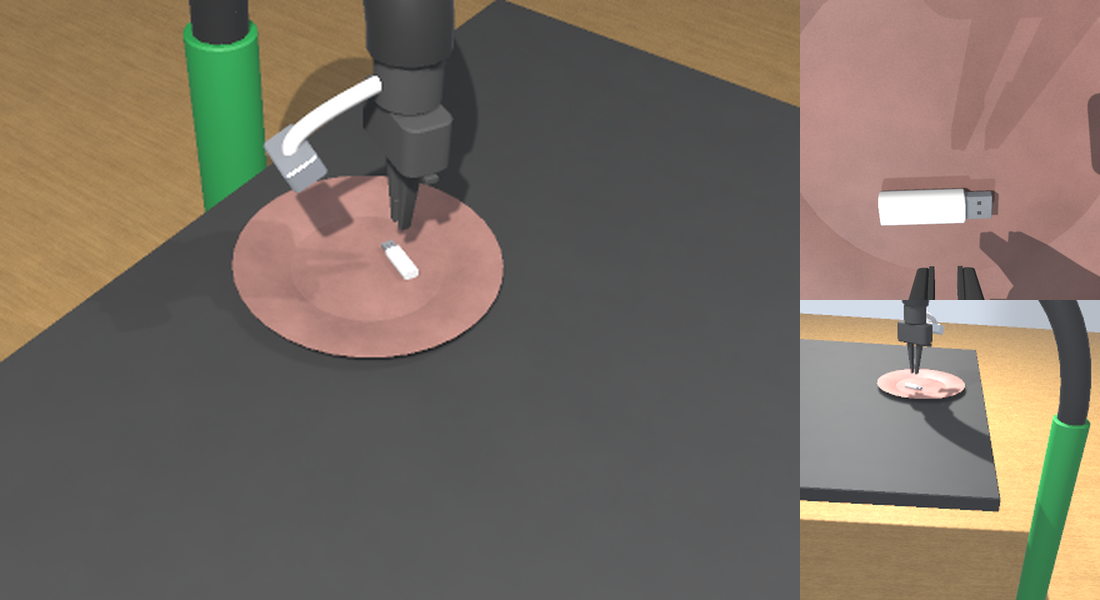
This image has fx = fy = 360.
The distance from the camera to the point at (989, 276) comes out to 18.6 cm.
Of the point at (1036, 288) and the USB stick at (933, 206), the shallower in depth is the USB stick at (933, 206).
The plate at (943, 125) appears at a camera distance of 15.0 cm.
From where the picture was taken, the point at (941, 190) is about 16.0 cm away.
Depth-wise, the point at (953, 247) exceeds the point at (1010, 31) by 4.5 cm.
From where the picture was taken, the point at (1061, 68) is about 14.1 cm away.
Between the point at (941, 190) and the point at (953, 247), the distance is 3.7 cm.
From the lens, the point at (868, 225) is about 17.1 cm away.
